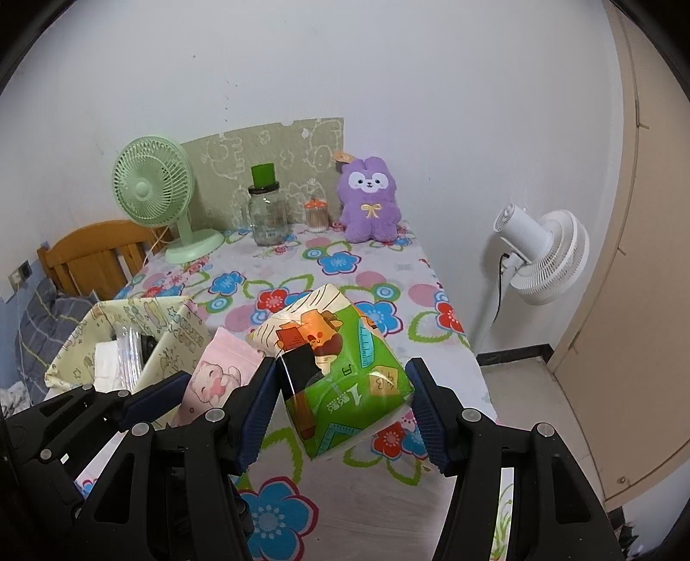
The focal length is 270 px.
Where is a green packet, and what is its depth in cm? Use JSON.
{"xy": [358, 390], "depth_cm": 10.1}
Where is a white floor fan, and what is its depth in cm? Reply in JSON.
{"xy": [547, 260], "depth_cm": 51.3}
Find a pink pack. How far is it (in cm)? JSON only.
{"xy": [228, 363], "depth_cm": 13.7}
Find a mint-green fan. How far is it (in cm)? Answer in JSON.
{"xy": [152, 174], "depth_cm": 38.7}
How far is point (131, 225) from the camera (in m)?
0.63
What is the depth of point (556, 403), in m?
0.88
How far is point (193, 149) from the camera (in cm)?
55.8
